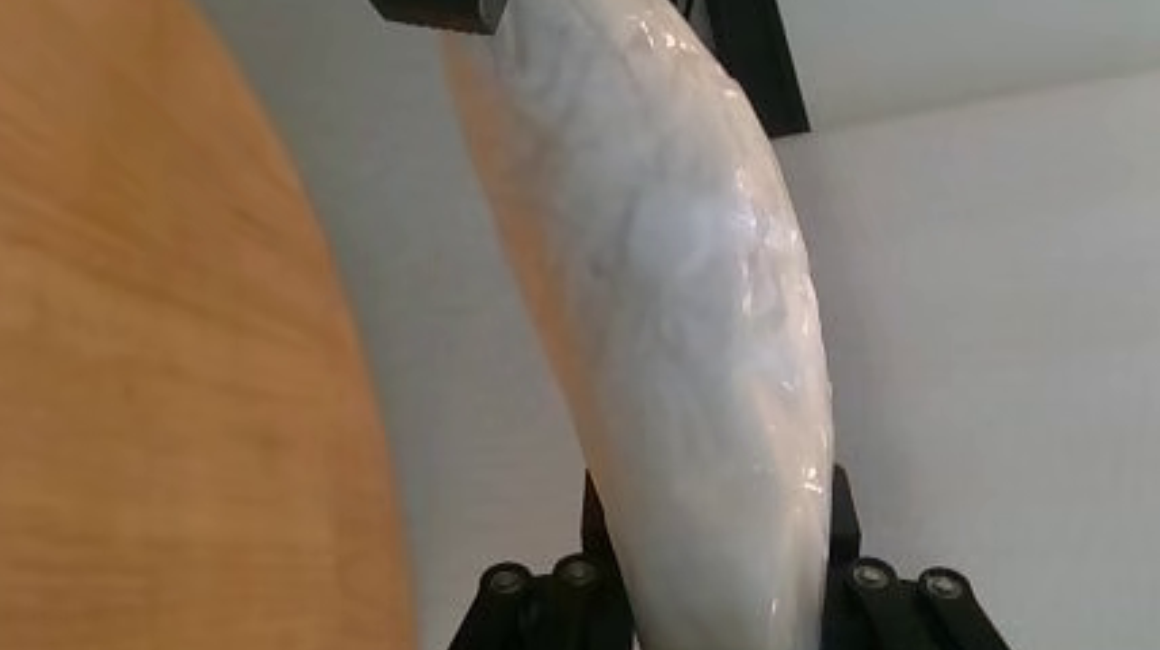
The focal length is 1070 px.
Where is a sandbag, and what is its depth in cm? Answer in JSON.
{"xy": [687, 293], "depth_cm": 14.8}
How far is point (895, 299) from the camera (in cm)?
67.7
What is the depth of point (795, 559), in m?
0.142
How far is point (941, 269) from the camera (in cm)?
68.5
